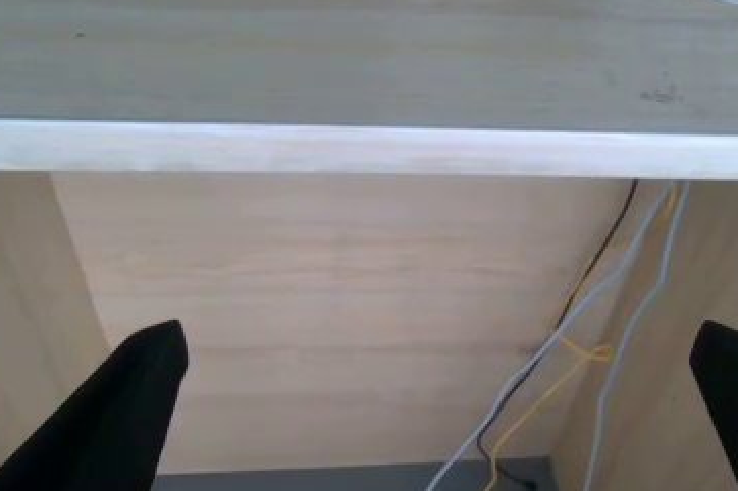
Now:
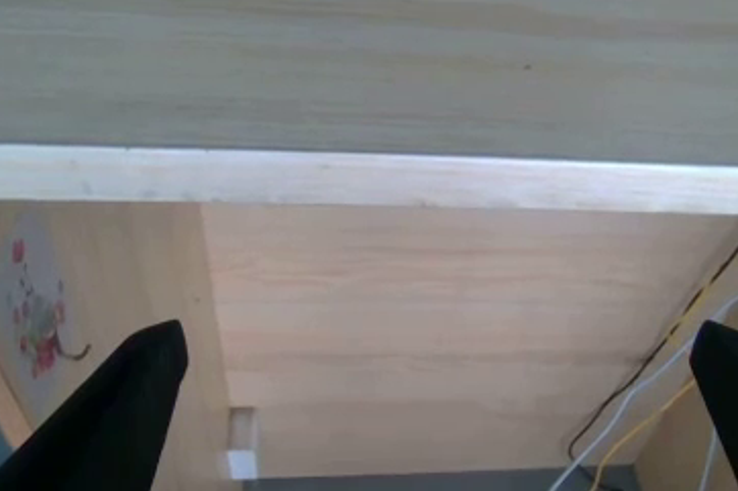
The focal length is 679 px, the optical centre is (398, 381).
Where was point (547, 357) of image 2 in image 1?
[438, 348]
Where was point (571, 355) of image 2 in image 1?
[463, 346]
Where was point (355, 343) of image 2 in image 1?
[239, 335]
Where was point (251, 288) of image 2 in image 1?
[122, 281]
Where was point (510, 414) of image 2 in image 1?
[412, 407]
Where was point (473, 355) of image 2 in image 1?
[363, 347]
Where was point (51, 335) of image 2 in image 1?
out of view
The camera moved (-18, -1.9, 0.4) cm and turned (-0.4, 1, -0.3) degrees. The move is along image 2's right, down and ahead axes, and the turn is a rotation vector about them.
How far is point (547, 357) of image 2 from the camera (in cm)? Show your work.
Same point in image 1: (438, 348)
Lens distortion: small
With the camera's turn undone = (438, 348) rotated by (0.4, -1, 0.3) degrees = (426, 343)
Shift in x = 426 - 547 = -121 px
Pixels from centre = 426 - 398 = 28 px
Depth = (focal length * move right - pixels from centre * move ahead) / shift = (679 * (-18) - 28 * 0.4) / (-121) = (-12222 - 11.2) / (-121) = -12233.2 / (-121) = 101.1 cm
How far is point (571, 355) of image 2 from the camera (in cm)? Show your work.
Same point in image 1: (463, 346)
Lens distortion: small
With the camera's turn undone = (463, 346) rotated by (0.4, -1, 0.3) degrees = (451, 342)
Shift in x = 451 - 571 = -120 px
Pixels from centre = 451 - 398 = 53 px
Depth = (focal length * move right - pixels from centre * move ahead) / shift = (679 * (-18) - 53 * 0.4) / (-120) = (-12222 - 21.2) / (-120) = -12243.2 / (-120) = 102.0 cm
